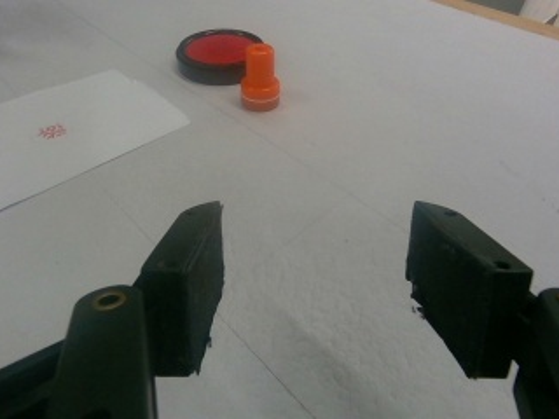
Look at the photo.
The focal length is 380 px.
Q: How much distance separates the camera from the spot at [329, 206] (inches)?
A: The camera is 7.6in from the spot at [329, 206].
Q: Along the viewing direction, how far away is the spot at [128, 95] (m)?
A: About 0.264m.
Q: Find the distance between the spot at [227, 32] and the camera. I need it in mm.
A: That's 306mm.
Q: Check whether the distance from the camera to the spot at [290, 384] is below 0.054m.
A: no
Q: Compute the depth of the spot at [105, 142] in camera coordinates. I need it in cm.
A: 22.7cm.
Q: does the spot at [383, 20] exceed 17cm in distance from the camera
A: yes
